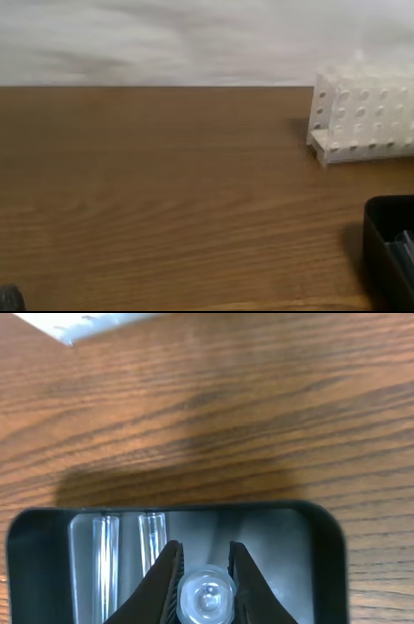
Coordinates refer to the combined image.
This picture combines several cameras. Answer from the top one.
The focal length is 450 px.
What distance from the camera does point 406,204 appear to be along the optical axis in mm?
347

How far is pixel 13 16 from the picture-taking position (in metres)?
0.579

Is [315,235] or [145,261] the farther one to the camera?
[315,235]

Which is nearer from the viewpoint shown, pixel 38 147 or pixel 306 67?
pixel 38 147

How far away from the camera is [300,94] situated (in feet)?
2.035

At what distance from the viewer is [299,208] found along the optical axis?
40.8cm

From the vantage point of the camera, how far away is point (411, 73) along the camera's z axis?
17.86 inches

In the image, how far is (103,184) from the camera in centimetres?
43.4

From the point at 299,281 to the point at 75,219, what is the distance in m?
0.192

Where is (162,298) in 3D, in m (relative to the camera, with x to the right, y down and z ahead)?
(-0.030, 0.100, 0.319)

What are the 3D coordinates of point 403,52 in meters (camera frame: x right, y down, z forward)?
(0.287, -0.151, 0.633)

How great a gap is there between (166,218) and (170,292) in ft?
0.270

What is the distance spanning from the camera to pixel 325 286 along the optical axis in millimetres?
328

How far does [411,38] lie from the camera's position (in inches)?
24.52

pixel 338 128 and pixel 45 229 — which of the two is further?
pixel 338 128

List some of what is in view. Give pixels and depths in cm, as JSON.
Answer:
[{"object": "tray", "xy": [406, 302], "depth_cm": 28.3}]

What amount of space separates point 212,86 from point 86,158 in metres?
0.232

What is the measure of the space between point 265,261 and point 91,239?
0.140m
